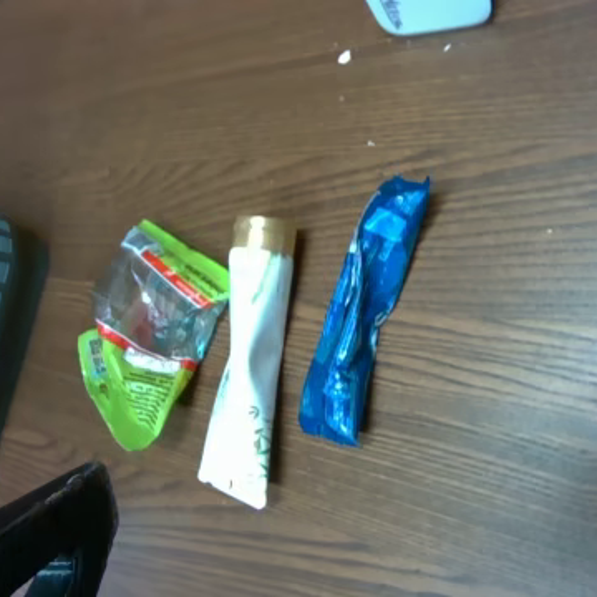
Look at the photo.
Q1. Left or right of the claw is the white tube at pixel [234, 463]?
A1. Left, judging by the image.

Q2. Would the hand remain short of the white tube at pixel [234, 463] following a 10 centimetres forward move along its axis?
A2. Yes.

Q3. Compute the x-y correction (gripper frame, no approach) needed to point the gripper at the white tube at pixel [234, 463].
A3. To line the gripper up with the white tube at pixel [234, 463] in its own frame, it should move 10.3 centimetres to the left and 20.7 centimetres down.

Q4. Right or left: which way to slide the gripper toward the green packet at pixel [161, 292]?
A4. Pretty sure it's left.

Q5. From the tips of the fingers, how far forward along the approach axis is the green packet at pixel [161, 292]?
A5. 34.1 centimetres in the pointing direction.

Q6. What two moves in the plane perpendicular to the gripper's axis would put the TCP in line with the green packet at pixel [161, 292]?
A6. You'd move 18.0 centimetres to the left and 11.4 centimetres down.

